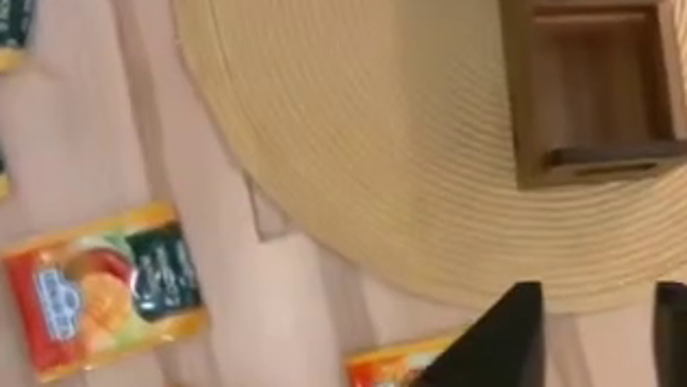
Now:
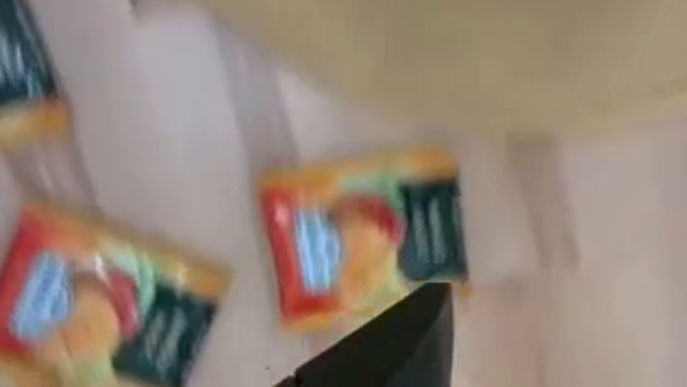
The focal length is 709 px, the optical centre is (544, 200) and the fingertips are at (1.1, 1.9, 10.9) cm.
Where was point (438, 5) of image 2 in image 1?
[480, 223]
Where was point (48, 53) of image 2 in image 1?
[197, 275]
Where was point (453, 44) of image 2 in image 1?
[493, 250]
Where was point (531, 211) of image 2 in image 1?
[562, 377]
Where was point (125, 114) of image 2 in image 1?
[248, 318]
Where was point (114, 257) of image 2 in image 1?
out of view
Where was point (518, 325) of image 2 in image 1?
out of view
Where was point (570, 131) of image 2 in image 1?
[585, 307]
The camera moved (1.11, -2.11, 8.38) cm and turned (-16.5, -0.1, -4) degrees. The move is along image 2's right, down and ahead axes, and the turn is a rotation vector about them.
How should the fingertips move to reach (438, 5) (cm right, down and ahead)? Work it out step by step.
Same point in image 1: (480, 223)
Lens distortion: small
With the camera's turn undone = (480, 223) rotated by (16.5, 0.1, 4) degrees = (485, 10)
Disparity in x = 485 - 438 = 47 px
Pixels from centre = 485 - 544 = -59 px
Depth = (focal length * move right - pixels from centre * move ahead) / disparity = (709 * 1.11 - (-59) * 8.38) / 47 = (786.99 - (-494.42)) / 47 = 1281.41 / 47 = 27.3 cm
Right of the camera = (x - centre x) * depth / focal length = (438 - 544) * 27.3 / 709 = -4.1 cm
Down from the camera = (y - centre y) * depth / focal length = (5 - 200) * 27.3 / 709 = -7.5 cm
From the fingertips = (right, down, depth) - fingertips = (-4.1, -7.5, 27.3) - (1.1, 1.9, 10.9) = (-5.2, -9.4, 16.4) cm
Between the fingers? no
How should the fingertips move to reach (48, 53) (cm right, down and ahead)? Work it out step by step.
Same point in image 1: (197, 275)
Lens distortion: small
With the camera's turn undone = (197, 275) rotated by (16.5, 0.1, 4) degrees = (196, 44)
Disparity in x = 196 - 48 = 148 px
Pixels from centre = 196 - 544 = -348 px
Depth = (focal length * move right - pixels from centre * move ahead) / disparity = (709 * 1.11 - (-348) * 8.38) / 148 = (786.99 - (-2916.24)) / 148 = 3703.23 / 148 = 25.0 cm
Right of the camera ~ -17.7 cm
Down from the camera ~ -5.3 cm
From the fingertips = (right, down, depth) - fingertips = (-17.7, -5.3, 25.0) - (1.1, 1.9, 10.9) = (-18.8, -7.2, 14.1) cm
Between the fingers? no
